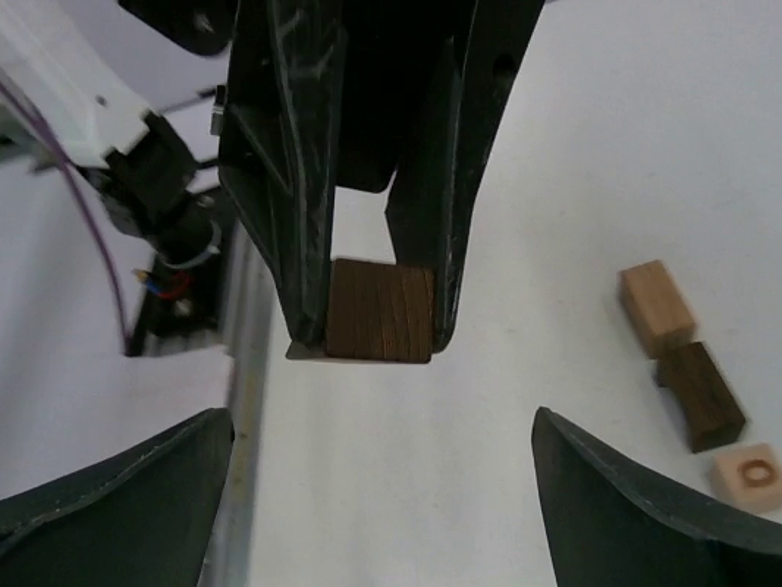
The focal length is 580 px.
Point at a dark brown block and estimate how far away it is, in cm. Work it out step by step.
Pixel: (380, 314)
Edges: (329, 307), (431, 315)
Apparent span = sqrt((431 - 329)^2 + (315 - 307)^2) = 102 px
True span: about 2.9 cm
Distance = focal length * true span / apparent span = 580 * 2.9 / 102 = 16.5 cm
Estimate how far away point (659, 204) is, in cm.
46.5
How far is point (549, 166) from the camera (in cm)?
52.1
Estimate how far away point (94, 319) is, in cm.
57.8
